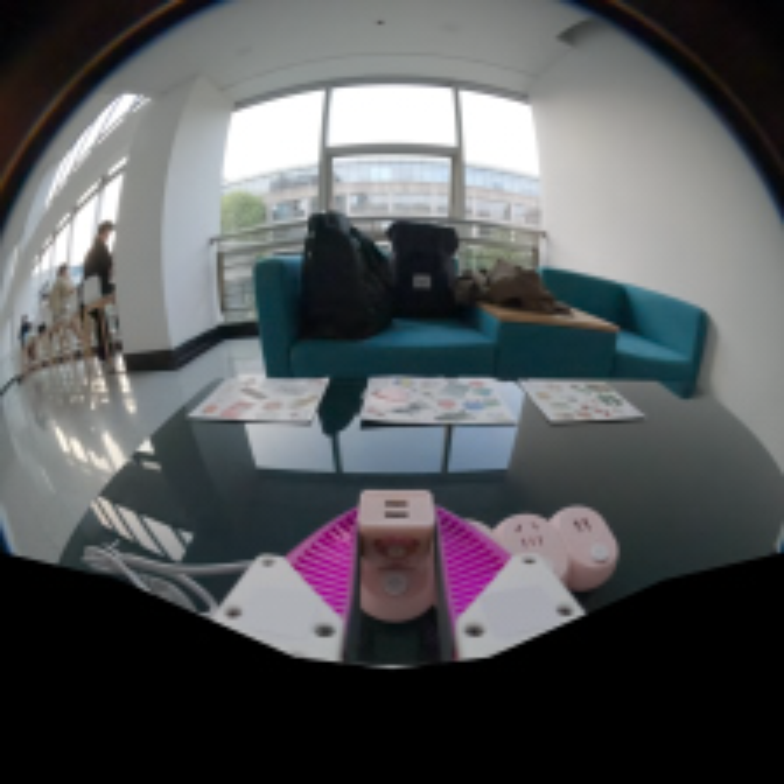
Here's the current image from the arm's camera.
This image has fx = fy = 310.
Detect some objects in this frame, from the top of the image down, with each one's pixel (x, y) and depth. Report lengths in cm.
- black backpack: [421, 253], 116.9 cm
- black backpack: [344, 281], 81.5 cm
- brown bag: [505, 285], 88.8 cm
- teal sofa: [474, 341], 87.5 cm
- sticker sheet: [243, 397], 46.5 cm
- sticker sheet: [558, 400], 44.9 cm
- sticker sheet: [386, 400], 45.4 cm

